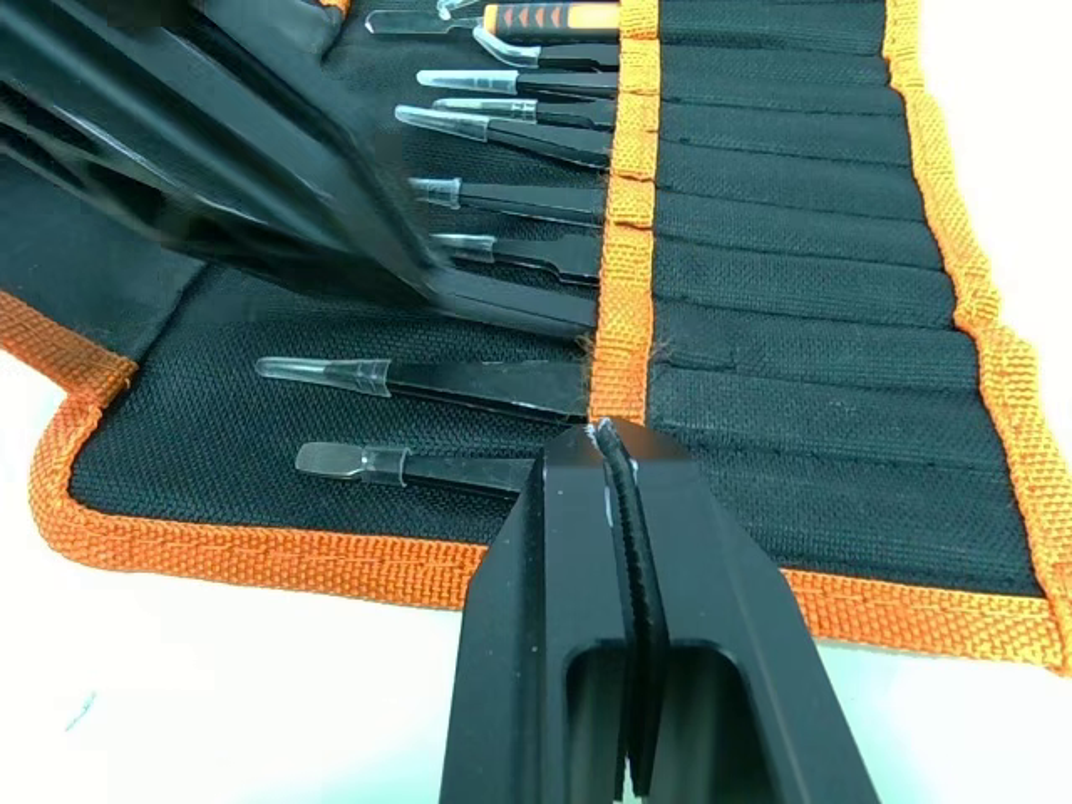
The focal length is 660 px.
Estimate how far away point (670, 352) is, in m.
0.11
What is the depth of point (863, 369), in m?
0.11
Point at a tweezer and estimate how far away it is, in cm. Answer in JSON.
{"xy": [578, 146], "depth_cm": 14.5}
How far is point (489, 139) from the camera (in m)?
0.15
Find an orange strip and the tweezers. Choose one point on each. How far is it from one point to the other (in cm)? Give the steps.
Orange strip: pixel (1007, 359), depth ≈ 11.2 cm
Tweezers: pixel (533, 389), depth ≈ 11.3 cm
Gap in the image plane ≈ 8.1 cm
Depth gap = 11.3 - 11.2 = 0.1 cm
Total distance = √(gap in the image plane² + depth gap²) = √(8.1² + 0.1²) = 8.1 cm
